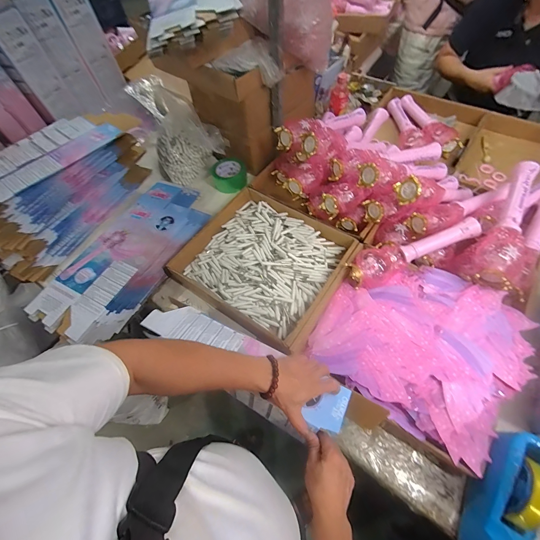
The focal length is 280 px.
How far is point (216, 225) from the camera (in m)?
0.720
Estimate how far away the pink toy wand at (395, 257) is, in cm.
66.7
